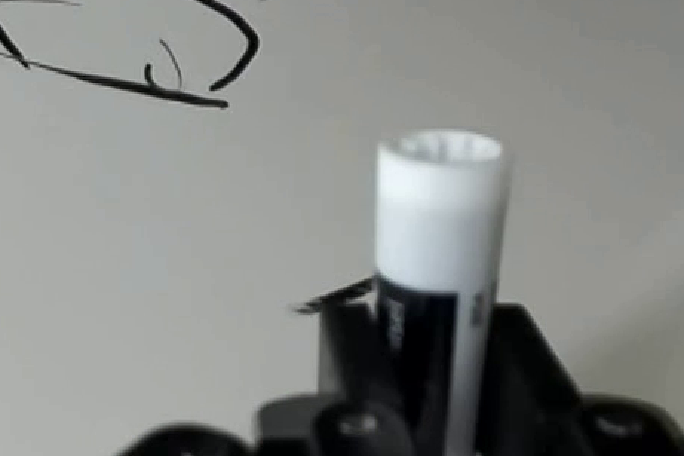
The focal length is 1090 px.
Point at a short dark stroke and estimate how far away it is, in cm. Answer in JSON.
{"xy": [138, 83], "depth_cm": 34.1}
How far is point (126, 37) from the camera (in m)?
0.360
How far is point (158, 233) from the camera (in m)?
0.290
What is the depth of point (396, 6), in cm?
39.6
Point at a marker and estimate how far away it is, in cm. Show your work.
Pixel: (442, 184)
Endpoints: (376, 314), (488, 322)
Span in the image = √((488 − 376)² + (322 − 314)²) = 112 px
True span ≈ 1.6 cm
Distance from the camera = focal length × true span ÷ span in the image = 1090 × 1.6 ÷ 112 = 15.6 cm
